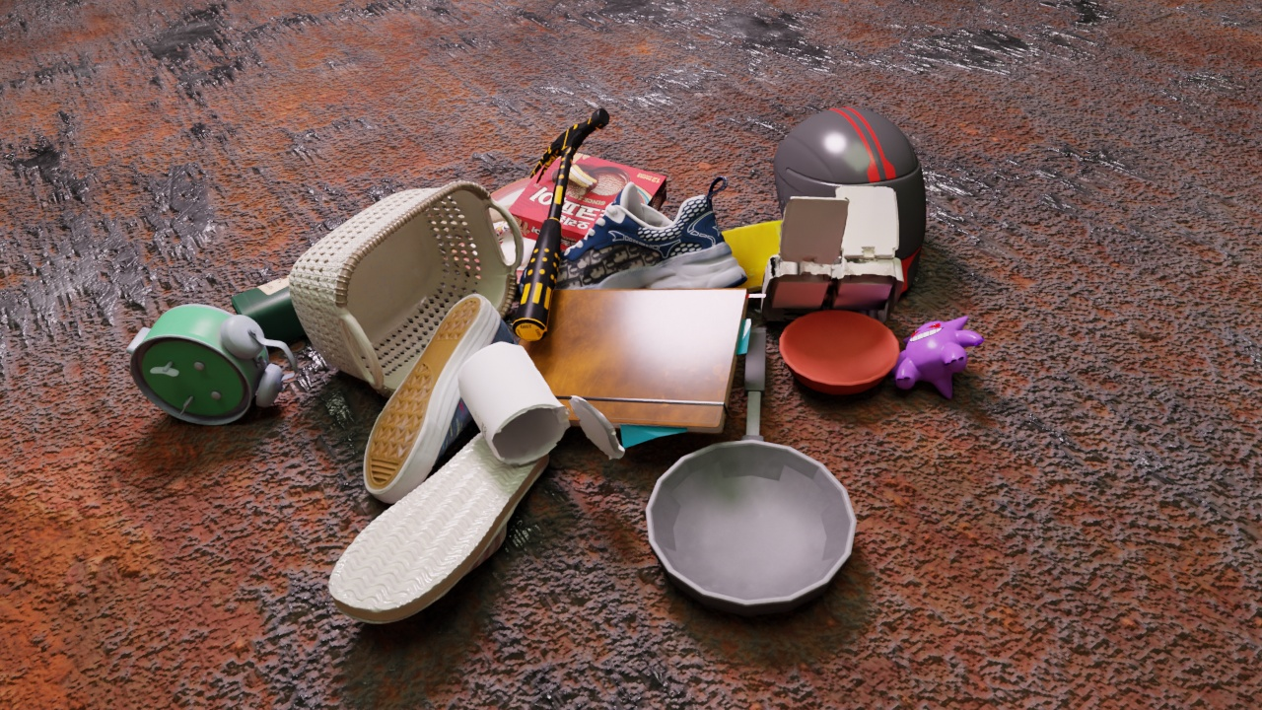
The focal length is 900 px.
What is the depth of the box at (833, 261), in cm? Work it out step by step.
Opposite edges: (764, 273), (903, 273)
Real size across the line of sight ≈ 14.9 cm
Size in the image = 903 - 764 = 139 px
Distance = focal length × real size / size in the image = 900 × 14.9 / 139 = 96.5 cm
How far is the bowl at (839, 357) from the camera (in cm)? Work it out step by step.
Opposite edges: (779, 350), (899, 350)
Real size across the line of sight ≈ 12.6 cm
Size in the image = 899 - 779 = 120 px
Distance = focal length × real size / size in the image = 900 × 12.6 / 120 = 94.5 cm
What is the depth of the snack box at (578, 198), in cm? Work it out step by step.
Opposite edges: (523, 233), (666, 175)
Real size across the line of sight ≈ 19.0 cm
Size in the image = √((666 - 523)² + (233 - 175)²) = 154 px
Distance = focal length × real size / size in the image = 900 × 19.0 / 154 = 111.0 cm
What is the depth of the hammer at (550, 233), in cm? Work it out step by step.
Opposite edges: (594, 111), (526, 340)
Real size across the line of sight ≈ 26.6 cm
Size in the image = √((594 - 526)² + (340 - 111)²) = 239 px
Distance = focal length × real size / size in the image = 900 × 26.6 / 239 = 100.2 cm
